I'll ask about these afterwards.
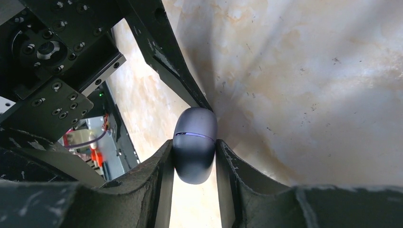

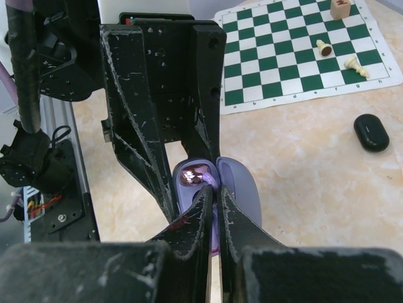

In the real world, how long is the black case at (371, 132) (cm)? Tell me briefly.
Somewhere around 6.4 cm.
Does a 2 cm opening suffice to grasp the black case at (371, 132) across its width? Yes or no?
No
